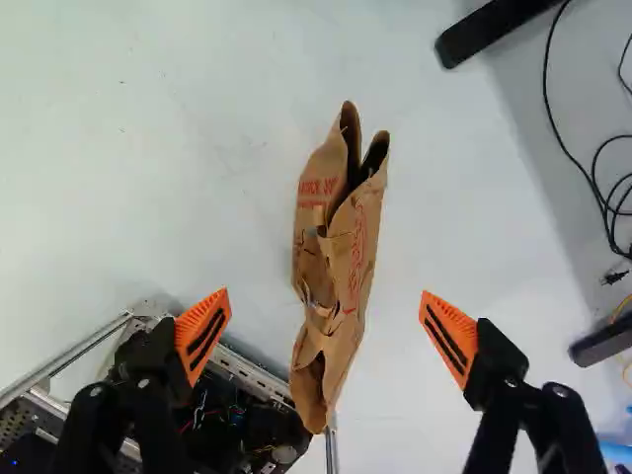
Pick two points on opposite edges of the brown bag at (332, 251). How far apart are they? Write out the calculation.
True size ≈ 37.9 cm
Edge pixels: (308, 428), (353, 105)
Size in pixels = sqrt((353 - 308)^2 + (428 - 105)^2) = 326 px
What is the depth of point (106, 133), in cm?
50.1
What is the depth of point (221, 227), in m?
0.553
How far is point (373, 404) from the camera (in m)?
0.687
